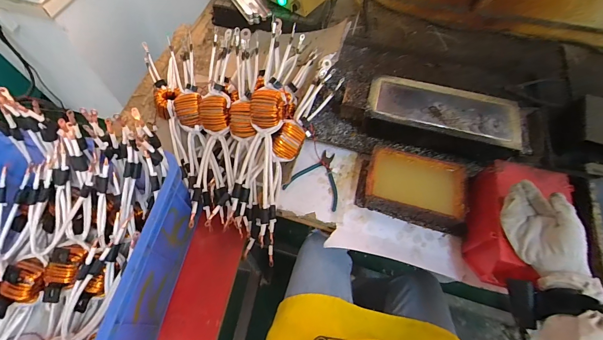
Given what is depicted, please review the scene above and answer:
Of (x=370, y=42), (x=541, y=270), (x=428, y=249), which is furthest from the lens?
(x=370, y=42)

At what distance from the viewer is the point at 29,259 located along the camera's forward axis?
599mm

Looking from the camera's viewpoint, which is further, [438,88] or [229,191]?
[438,88]

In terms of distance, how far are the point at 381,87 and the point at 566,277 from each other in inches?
19.99

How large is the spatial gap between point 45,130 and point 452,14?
1196 mm

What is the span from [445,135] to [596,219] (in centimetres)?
33.6

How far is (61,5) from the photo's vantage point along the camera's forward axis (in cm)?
108.5

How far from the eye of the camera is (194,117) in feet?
2.319

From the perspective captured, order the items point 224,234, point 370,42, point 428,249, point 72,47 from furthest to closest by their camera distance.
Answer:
point 72,47
point 370,42
point 224,234
point 428,249

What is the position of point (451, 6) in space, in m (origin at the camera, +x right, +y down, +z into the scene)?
(0.504, -0.549, 0.996)

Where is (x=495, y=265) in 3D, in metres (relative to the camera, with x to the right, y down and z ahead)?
(0.342, 0.169, 0.521)

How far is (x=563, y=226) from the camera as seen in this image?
0.467m

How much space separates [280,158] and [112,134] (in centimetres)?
34.0

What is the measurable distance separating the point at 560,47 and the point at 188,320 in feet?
4.595

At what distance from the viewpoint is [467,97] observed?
2.347ft

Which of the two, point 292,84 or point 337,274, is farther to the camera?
point 292,84

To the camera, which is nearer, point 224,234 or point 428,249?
point 428,249

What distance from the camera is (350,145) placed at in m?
0.747

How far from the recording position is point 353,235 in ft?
2.073

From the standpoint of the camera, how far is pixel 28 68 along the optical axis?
1.403 meters

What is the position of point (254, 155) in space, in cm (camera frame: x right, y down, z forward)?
(-10.6, -3.3, 66.2)

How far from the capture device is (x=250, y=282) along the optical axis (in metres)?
1.123

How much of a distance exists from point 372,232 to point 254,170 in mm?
299
